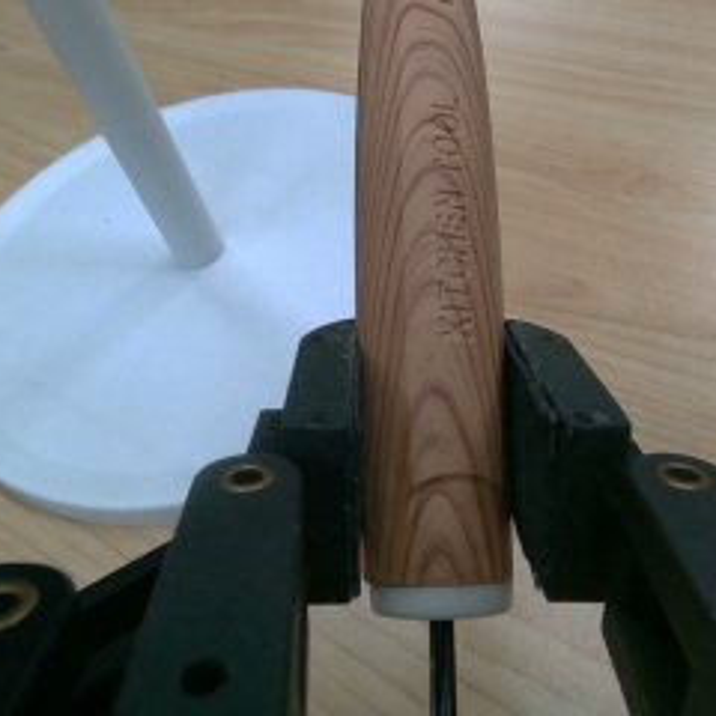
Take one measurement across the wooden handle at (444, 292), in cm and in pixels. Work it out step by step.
Actual size ≈ 2.1 cm
Endpoints: (358, 295), (499, 291)
Size in the image = sqrt((499 - 358)^2 + (295 - 291)^2) = 141 px
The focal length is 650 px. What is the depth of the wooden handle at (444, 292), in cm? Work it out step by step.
Distance = focal length * actual size / size in the image = 650 * 2.1 / 141 = 9.7 cm
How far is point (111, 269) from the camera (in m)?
0.249
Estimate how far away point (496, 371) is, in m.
0.093
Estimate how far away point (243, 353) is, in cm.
21.7
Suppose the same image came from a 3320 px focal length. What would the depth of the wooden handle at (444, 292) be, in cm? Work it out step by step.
Distance = focal length * actual size / size in the image = 3320 * 2.1 / 141 = 49.4 cm
